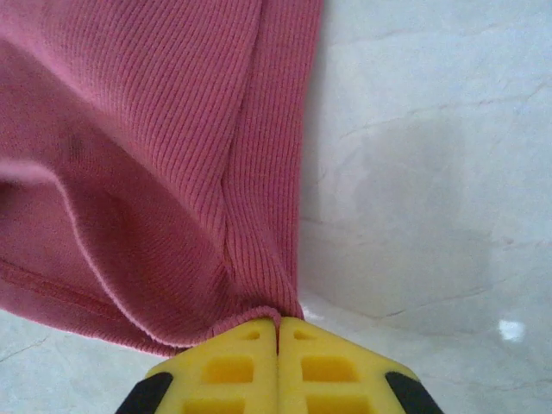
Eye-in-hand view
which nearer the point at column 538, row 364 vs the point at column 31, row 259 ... The point at column 538, row 364.
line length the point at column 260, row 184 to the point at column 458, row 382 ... 3.4 inches.
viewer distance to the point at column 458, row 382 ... 4.1 inches.
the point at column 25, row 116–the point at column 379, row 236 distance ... 5.7 inches.
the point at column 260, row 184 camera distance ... 4.1 inches.
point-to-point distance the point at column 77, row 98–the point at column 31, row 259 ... 2.9 inches.
